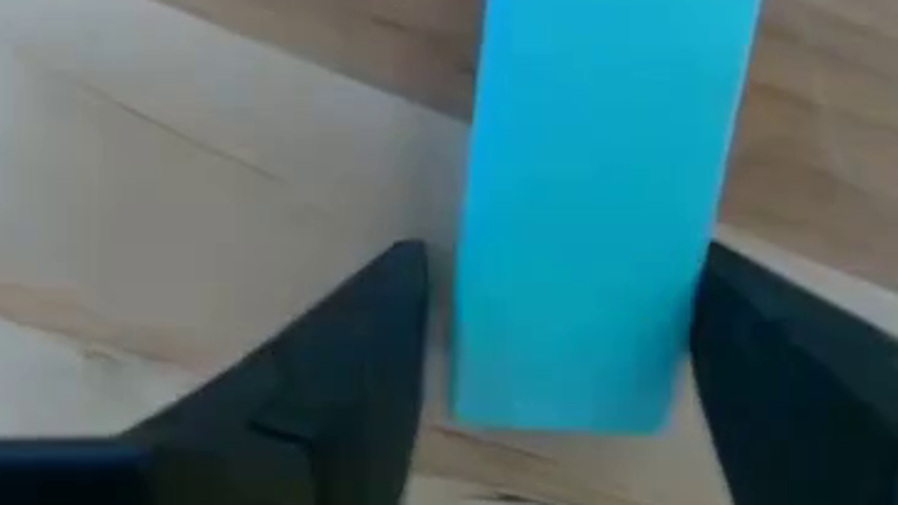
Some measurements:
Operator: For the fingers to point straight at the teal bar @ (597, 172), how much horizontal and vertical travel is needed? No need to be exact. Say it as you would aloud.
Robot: Right by zero centimetres, up by two centimetres.
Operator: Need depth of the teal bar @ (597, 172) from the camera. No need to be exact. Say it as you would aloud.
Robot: Nine centimetres.
